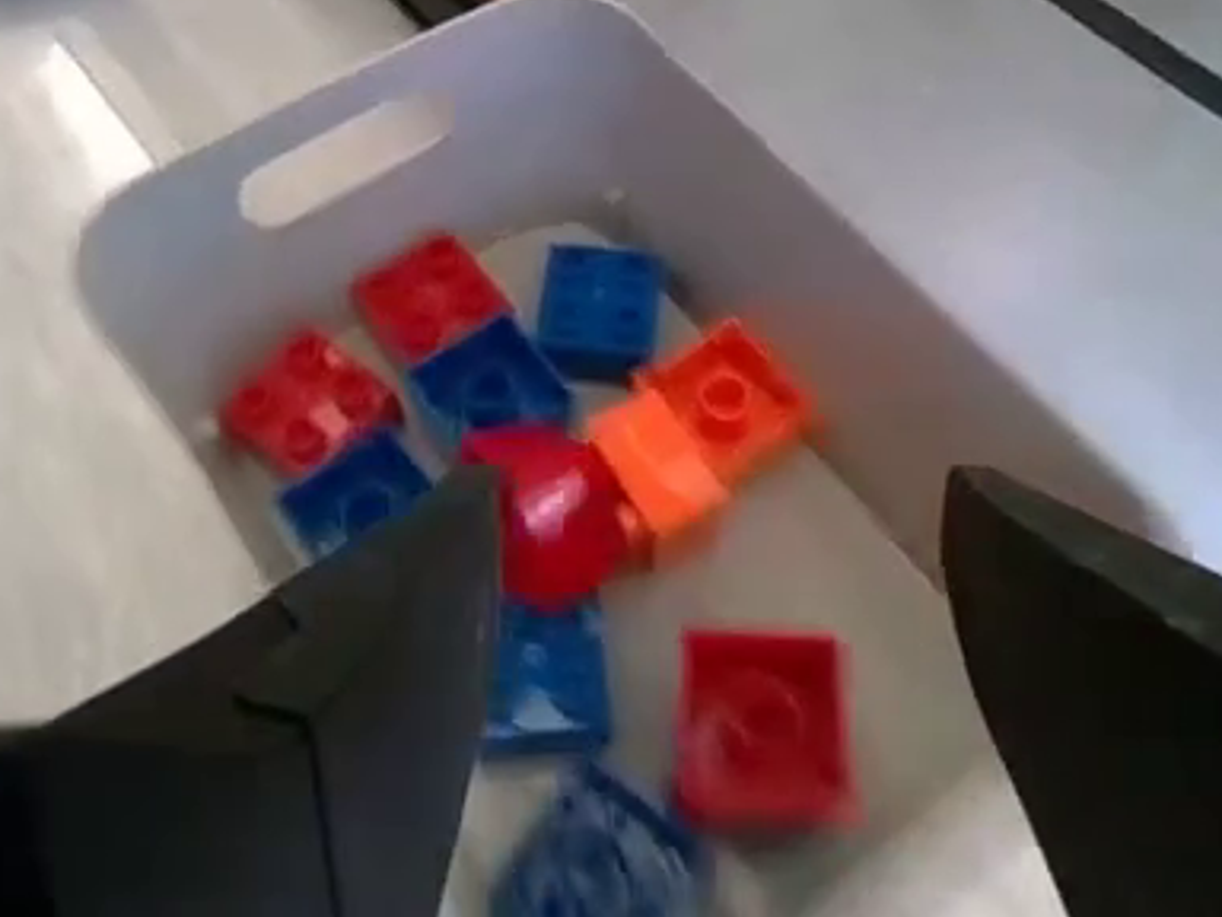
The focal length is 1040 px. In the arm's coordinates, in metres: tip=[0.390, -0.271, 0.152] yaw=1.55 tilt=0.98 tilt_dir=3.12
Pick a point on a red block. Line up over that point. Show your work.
Red block: pixel (548, 517)
Spot straight below the gripper: (667, 764)
Error right in the picture ≈ -0.024 m
Error up in the picture ≈ 0.052 m
Picture right, in the arm's axes = (cos(yaw), sin(yaw)) = (cos(1.55), sin(1.55)) = (0.021, 1.000)
Picture up, in the arm's axes = (-sin(yaw), cos(yaw)) = (-1.000, 0.021)
Move = error right × picture right + error up × picture up = -0.024 × (0.021, 1.000) + 0.052 × (-1.000, 0.021) = (-0.053, -0.023) m
New position = tip + move = (0.390, -0.271) + (-0.053, -0.023) = (0.337, -0.294) m
Distance to move = √((-0.053)² + (-0.023)²) = 0.058 m
Lined up before moving (within 0.02 m)? 0.058 ≥ 0.02, so no
